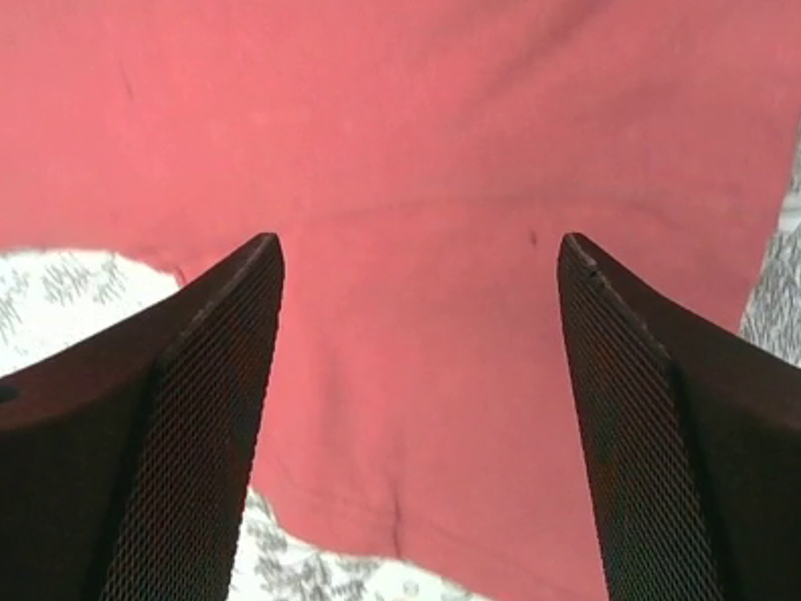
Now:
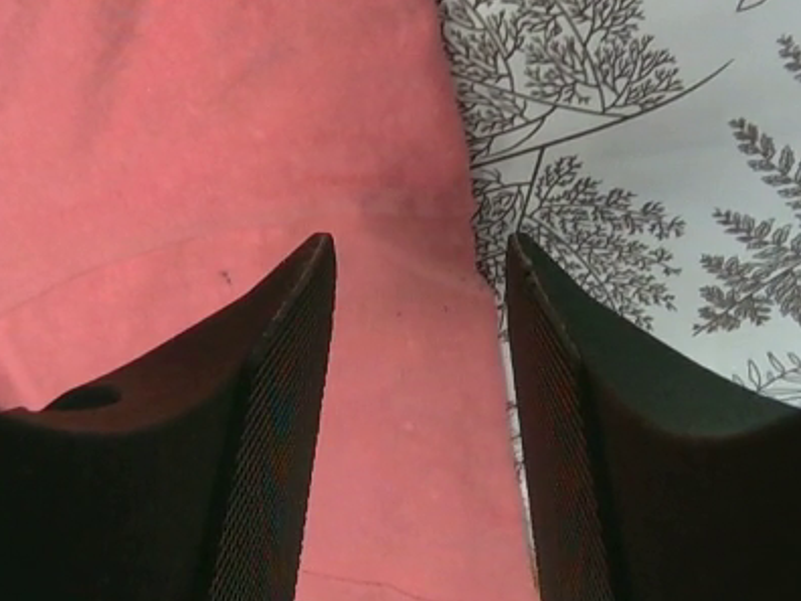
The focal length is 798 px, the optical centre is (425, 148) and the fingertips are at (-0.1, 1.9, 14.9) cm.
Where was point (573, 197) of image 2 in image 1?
out of view
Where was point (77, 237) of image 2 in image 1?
[422, 174]
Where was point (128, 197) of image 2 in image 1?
[490, 152]
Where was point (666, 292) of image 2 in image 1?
out of view
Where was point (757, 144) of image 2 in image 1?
out of view
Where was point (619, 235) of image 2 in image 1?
out of view
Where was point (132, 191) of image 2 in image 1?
[497, 148]
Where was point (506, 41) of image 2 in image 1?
out of view
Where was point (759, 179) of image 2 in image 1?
out of view
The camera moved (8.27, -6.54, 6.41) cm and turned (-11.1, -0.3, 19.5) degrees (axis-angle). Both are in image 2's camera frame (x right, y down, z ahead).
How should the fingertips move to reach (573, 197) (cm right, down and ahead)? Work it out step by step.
Same point in image 1: out of view, so can't triangulate
Estimated depth ≈ 16.7 cm
Right of the camera = (x - centre x) * depth / focal length = (573 - 425) * 16.7 / 798 = 3.1 cm
Down from the camera = (y - centre y) * depth / focal length = (197 - 148) * 16.7 / 798 = 1.0 cm
From the fingertips = (right, down, depth) - fingertips = (3.1, 1.0, 16.7) - (-0.1, 1.9, 14.9) = (3.2, -0.9, 1.8) cm
If I closed now, would that point be between the fingertips? no
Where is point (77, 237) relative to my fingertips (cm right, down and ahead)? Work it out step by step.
Same point in image 1: (422, 174)
Lens distortion: small
With the camera's turn undone = (422, 174) rotated by (11.1, 0.3, -19.5) degrees = (409, 20)
Disparity in x = 409 - 77 = 332 px
Pixels from centre = 409 - 425 = -16 px
Depth = (focal length * move right - pixels from centre * move ahead) / disparity = (798 * 8.27 - (-16) * 6.41) / 332 = (6599.46 - (-102.56)) / 332 = 6702.02 / 332 = 20.2 cm
Right of the camera = (x - centre x) * depth / focal length = (77 - 425) * 20.2 / 798 = -8.8 cm
Down from the camera = (y - centre y) * depth / focal length = (237 - 148) * 20.2 / 798 = 2.3 cm
From the fingertips = (right, down, depth) - fingertips = (-8.8, 2.3, 20.2) - (-0.1, 1.9, 14.9) = (-8.7, 0.4, 5.3) cm
If I closed now, would that point be between the fingertips? no
